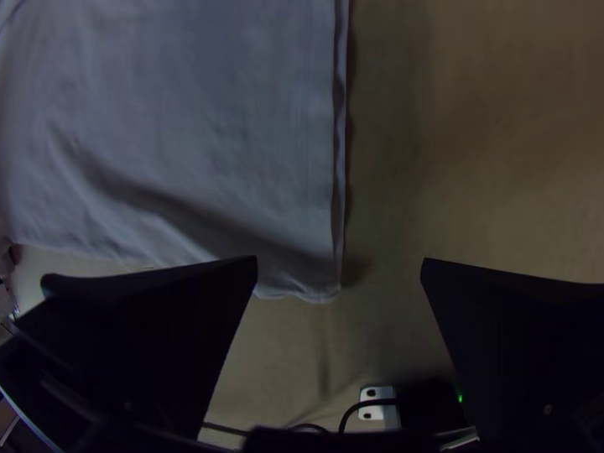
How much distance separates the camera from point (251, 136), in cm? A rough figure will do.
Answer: 15 cm
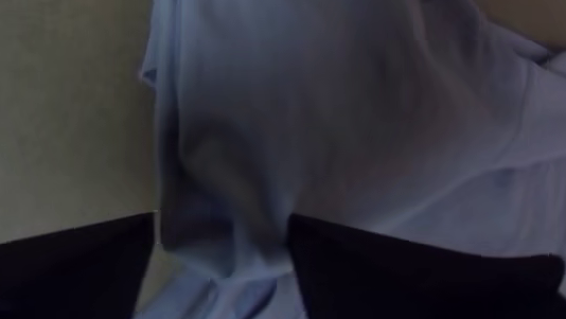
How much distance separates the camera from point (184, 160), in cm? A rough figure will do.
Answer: 12 cm
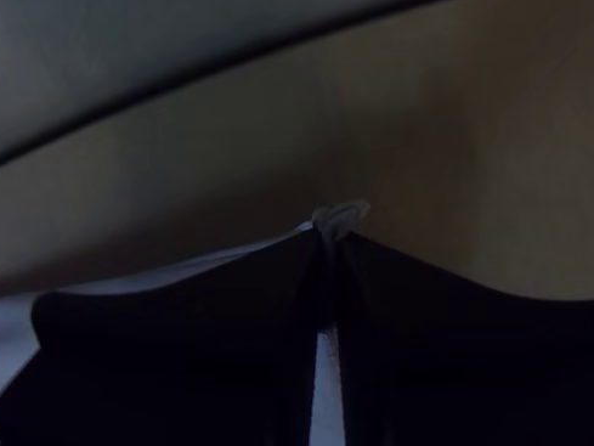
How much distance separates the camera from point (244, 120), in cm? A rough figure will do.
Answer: 16 cm
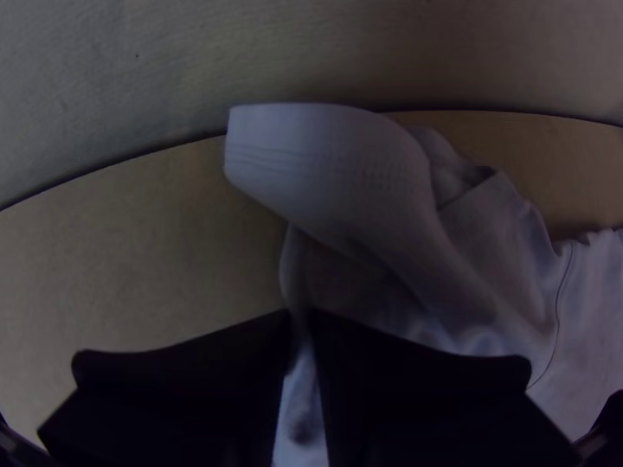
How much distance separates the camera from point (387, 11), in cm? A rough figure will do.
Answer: 11 cm
